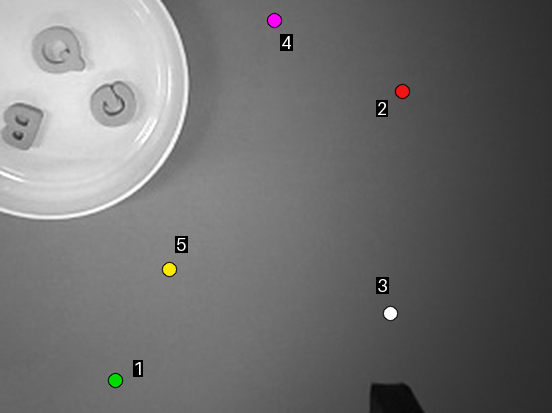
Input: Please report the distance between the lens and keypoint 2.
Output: ~562 mm.
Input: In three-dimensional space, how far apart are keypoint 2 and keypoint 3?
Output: ~180 mm.
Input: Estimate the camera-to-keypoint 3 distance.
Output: ~630 mm.
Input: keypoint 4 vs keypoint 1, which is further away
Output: Keypoint 1.
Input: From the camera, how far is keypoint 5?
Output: ~595 mm.
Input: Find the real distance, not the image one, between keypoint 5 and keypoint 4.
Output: ~207 mm.
